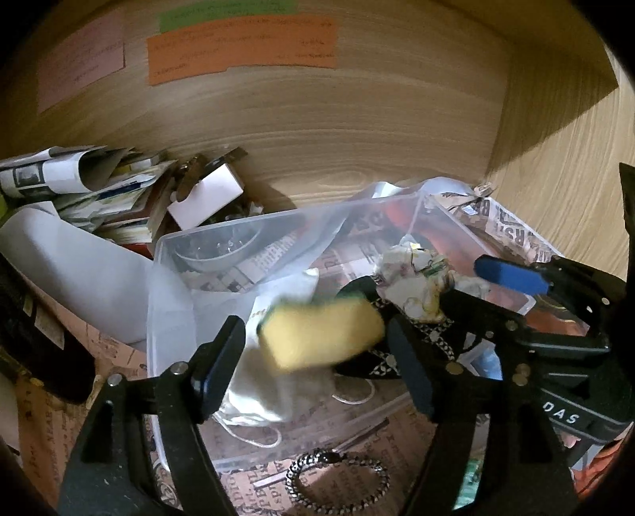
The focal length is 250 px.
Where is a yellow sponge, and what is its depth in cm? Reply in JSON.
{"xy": [327, 334], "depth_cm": 12.7}
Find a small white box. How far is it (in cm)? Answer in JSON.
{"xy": [221, 187], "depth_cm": 20.8}
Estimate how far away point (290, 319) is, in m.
0.128
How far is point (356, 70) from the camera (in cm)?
22.0
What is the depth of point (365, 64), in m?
0.216
